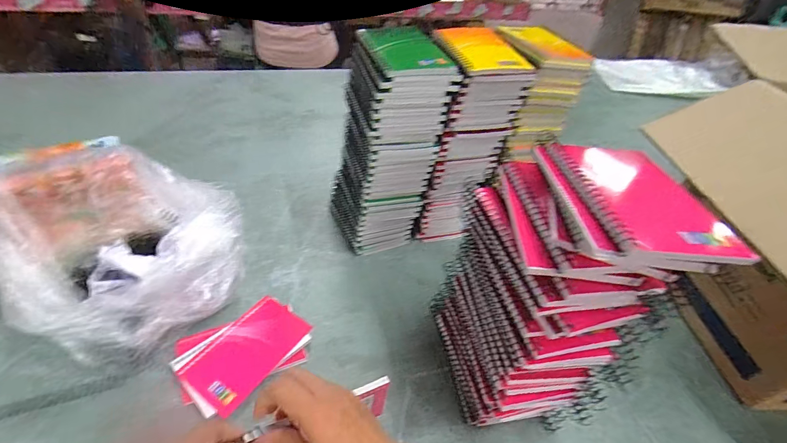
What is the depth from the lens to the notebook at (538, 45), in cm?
49.8
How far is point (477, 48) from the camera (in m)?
0.451
